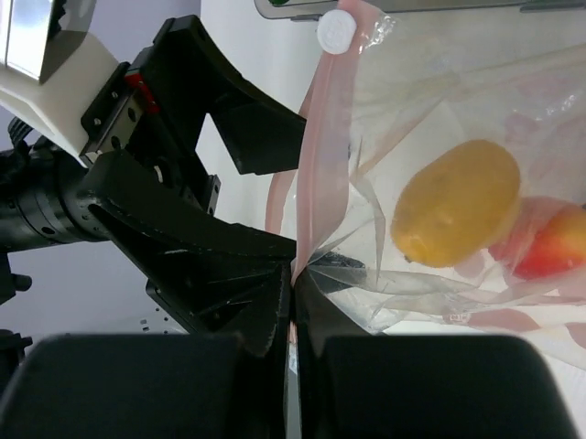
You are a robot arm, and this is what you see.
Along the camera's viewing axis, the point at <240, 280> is 0.164 m out.
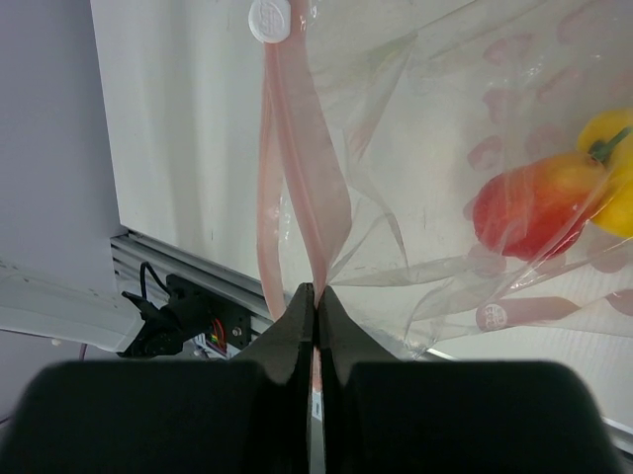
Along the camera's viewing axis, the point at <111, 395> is 0.031 m out.
